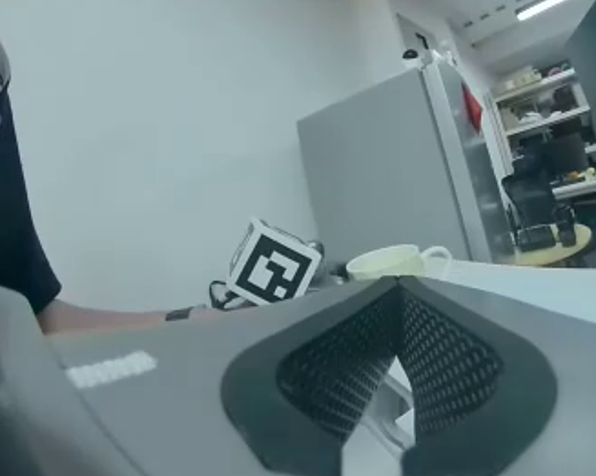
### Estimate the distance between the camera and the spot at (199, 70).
About 891 millimeters from the camera.

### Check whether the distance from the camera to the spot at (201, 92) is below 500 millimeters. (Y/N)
N

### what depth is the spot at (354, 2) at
Approximately 1257 millimeters.

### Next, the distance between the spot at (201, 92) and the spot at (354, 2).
Approximately 1160 millimeters.

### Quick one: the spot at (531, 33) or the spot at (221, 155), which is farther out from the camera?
The spot at (531, 33) lies farther out.

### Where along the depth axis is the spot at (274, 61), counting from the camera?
Roughly 1028 millimeters from the viewpoint.

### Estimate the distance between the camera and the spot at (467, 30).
2226 millimeters, roughly.

